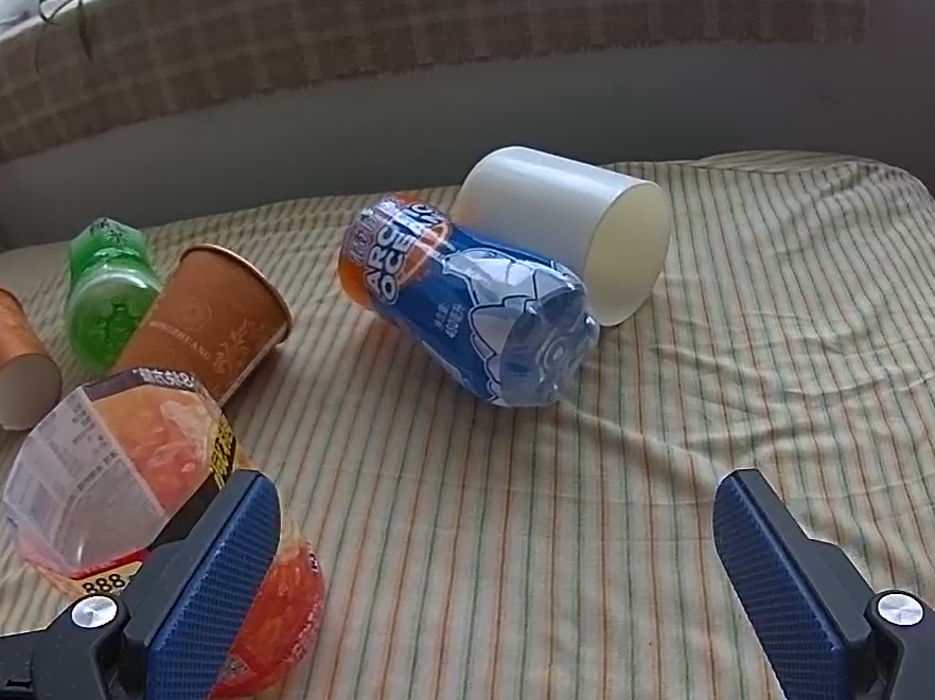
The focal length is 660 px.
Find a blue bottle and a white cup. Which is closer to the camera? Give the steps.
Blue bottle: pixel (470, 313), depth ≈ 25.3 cm
White cup: pixel (570, 229), depth ≈ 28.4 cm
Compare the depths: 25.3 < 28.4
Answer: blue bottle
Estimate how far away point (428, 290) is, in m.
0.274
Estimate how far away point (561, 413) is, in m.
0.279
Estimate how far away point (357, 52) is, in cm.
50.1
